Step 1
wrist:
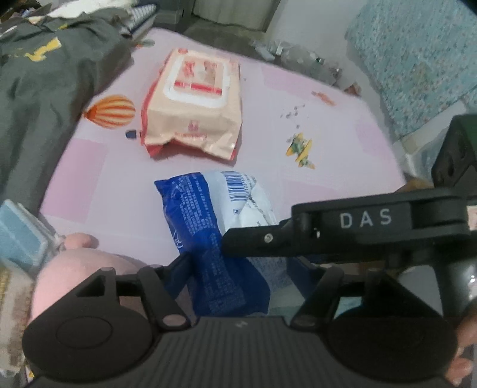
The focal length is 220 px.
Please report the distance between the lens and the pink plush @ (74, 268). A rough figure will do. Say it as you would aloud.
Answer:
eleven centimetres
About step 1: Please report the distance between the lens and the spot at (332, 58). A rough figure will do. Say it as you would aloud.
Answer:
one hundred fifty-five centimetres
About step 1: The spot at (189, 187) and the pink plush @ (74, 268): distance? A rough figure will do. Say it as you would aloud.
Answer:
ten centimetres
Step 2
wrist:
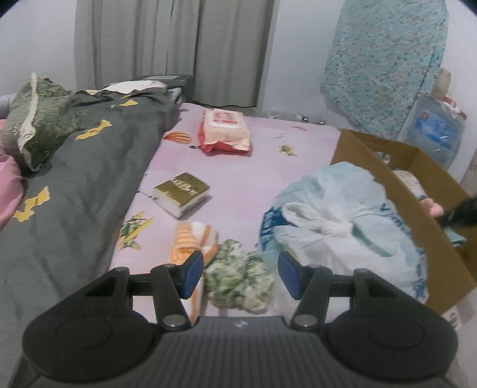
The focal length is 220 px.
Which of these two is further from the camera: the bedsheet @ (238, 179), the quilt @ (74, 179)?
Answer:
the bedsheet
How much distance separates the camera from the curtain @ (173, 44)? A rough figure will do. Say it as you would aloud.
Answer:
one hundred eighty-nine centimetres
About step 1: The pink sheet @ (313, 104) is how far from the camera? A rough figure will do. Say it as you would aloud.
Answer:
thirty-nine centimetres
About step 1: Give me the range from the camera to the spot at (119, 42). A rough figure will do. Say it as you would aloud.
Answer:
twenty-three centimetres
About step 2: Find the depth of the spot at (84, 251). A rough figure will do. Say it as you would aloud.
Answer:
twenty-one centimetres
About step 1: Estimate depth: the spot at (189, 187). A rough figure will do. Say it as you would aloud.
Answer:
sixteen centimetres
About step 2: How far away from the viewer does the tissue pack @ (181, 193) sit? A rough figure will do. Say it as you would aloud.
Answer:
thirty-one centimetres
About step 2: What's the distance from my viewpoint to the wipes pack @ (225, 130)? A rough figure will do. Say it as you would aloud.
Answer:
forty-seven centimetres
